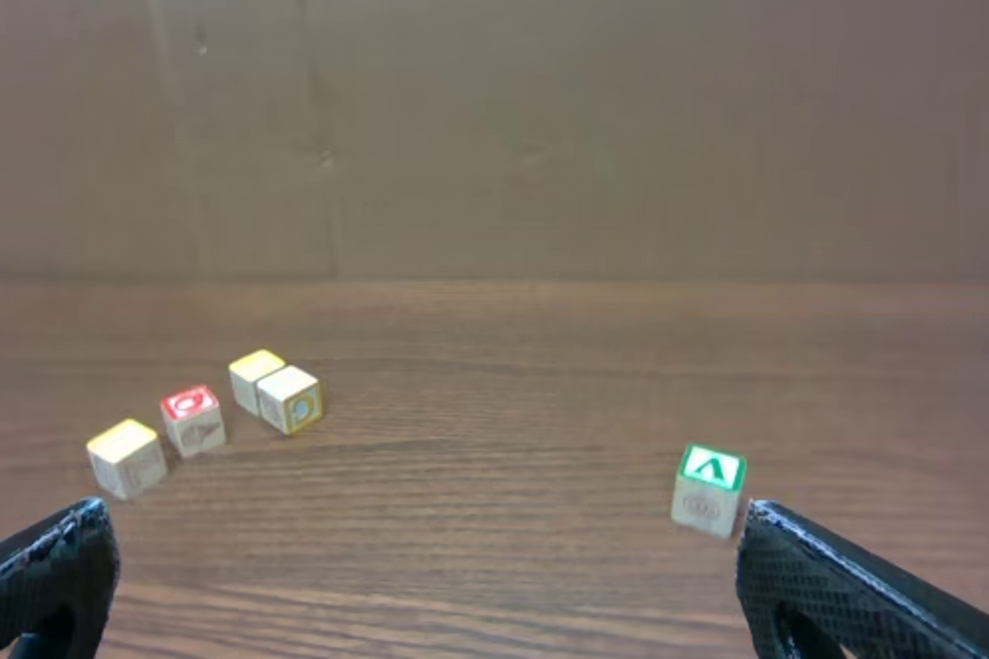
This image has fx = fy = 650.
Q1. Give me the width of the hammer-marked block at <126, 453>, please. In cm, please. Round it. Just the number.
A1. 4

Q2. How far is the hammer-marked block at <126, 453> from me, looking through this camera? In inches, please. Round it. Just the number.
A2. 14

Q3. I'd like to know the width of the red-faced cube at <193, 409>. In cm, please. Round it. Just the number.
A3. 3

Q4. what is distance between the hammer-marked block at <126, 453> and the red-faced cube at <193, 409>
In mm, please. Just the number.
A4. 48

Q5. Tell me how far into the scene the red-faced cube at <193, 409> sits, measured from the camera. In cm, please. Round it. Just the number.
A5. 40

